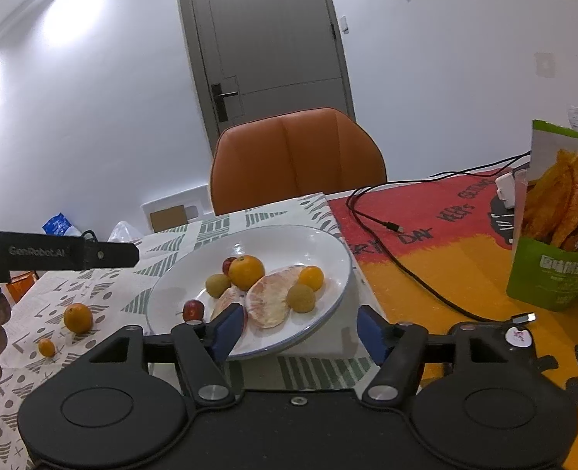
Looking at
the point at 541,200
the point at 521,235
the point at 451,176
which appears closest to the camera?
the point at 541,200

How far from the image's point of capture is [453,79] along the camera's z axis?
0.67 meters

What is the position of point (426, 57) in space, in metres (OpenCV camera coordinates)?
(0.452, -0.599, 0.752)

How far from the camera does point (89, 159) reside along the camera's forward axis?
4.912ft

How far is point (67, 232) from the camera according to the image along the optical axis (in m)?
1.54

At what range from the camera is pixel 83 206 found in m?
1.61

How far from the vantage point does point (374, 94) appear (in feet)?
4.12

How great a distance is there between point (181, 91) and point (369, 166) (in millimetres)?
1269

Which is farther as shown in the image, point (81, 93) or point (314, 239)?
point (81, 93)

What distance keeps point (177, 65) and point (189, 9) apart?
1.234ft

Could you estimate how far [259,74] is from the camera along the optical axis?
1.46 m

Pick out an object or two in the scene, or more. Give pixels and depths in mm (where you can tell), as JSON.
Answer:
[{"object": "tiny orange", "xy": [46, 347]}, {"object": "green snack bag", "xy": [556, 224]}, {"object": "black cable", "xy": [406, 269]}, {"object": "white plate", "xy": [286, 240], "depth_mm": 336}]

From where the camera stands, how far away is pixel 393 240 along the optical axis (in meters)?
0.35

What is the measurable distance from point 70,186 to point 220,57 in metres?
1.30

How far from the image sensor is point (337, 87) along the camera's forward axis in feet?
5.03

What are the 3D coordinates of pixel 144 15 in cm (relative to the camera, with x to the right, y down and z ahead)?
(-88.6, -132.5, 119.3)

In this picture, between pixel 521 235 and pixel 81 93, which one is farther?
pixel 81 93

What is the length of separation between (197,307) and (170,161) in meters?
1.57
